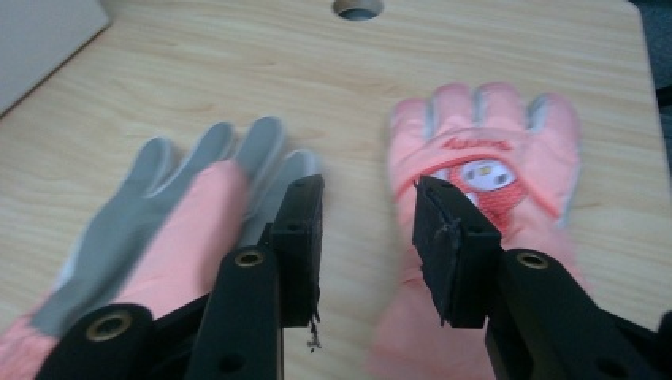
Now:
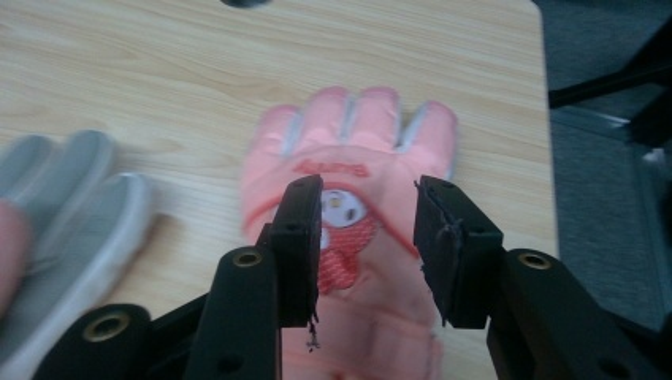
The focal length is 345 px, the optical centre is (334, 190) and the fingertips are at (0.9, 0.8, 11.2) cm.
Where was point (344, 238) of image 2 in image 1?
[494, 199]
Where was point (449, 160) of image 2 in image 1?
[576, 141]
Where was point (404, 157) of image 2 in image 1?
[539, 136]
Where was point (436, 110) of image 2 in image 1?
[557, 99]
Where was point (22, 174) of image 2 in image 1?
[220, 150]
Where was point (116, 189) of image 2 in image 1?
[293, 161]
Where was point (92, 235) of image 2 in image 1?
[276, 195]
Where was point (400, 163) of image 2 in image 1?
[536, 141]
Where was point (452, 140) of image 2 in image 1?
[576, 124]
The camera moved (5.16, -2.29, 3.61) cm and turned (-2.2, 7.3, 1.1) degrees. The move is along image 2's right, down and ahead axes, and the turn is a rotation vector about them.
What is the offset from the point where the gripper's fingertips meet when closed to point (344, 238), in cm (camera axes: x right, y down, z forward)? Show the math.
Same point in image 1: (494, 199)
Lens distortion: small
Without the rotation = (494, 199) rotated by (2.2, -7.3, -1.1) degrees = (443, 183)
Parallax in x = 443 - 344 = 99 px
Pixels from centre = 443 - 334 = 109 px
Depth = (focal length * move right - pixels from centre * move ahead) / parallax = (345 * 5.16 - 109 * 3.61) / 99 = (1780.2 - 393.49) / 99 = 1386.71 / 99 = 14.0 cm
Right of the camera = (x - centre x) * depth / focal length = (344 - 334) * 14.0 / 345 = 0.4 cm
Down from the camera = (y - centre y) * depth / focal length = (238 - 190) * 14.0 / 345 = 1.9 cm
Offset = (right, down, depth) - fingertips = (0.4, 1.9, 14.0) - (0.9, 0.8, 11.2) = (-0.5, 1.1, 2.8) cm
If I closed now, would that point be between the fingertips? no
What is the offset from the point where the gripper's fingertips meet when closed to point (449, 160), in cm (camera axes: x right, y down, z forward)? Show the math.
Same point in image 1: (576, 141)
Lens distortion: small
Without the rotation = (576, 141) rotated by (2.2, -7.3, -1.1) degrees = (516, 128)
Parallax in x = 516 - 449 = 67 px
Pixels from centre = 516 - 334 = 182 px
Depth = (focal length * move right - pixels from centre * move ahead) / parallax = (345 * 5.16 - 182 * 3.61) / 67 = (1780.2 - 657.02) / 67 = 1123.18 / 67 = 16.8 cm
Right of the camera = (x - centre x) * depth / focal length = (449 - 334) * 16.8 / 345 = 5.6 cm
Down from the camera = (y - centre y) * depth / focal length = (160 - 190) * 16.8 / 345 = -1.5 cm
Offset = (right, down, depth) - fingertips = (5.6, -1.5, 16.8) - (0.9, 0.8, 11.2) = (4.7, -2.3, 5.6) cm
If I closed now, would that point be between the fingertips? no
